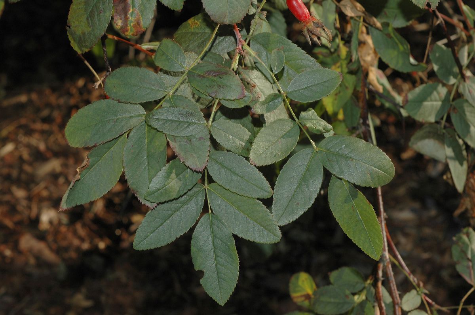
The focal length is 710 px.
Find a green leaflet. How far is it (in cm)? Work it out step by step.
Position in the image: (215, 257)
Opposite edges: (207, 214), (223, 304)
Size in pixels = sqrt((223 - 207)**2 + (304 - 214)**2) = 91 px
True size ~ 3.5 cm
Depth = focal length * true size / size in pixels = 710 * 3.5 / 91 = 27.3 cm
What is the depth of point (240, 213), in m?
0.27
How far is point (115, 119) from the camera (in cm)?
27.0
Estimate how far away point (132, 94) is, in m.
0.27
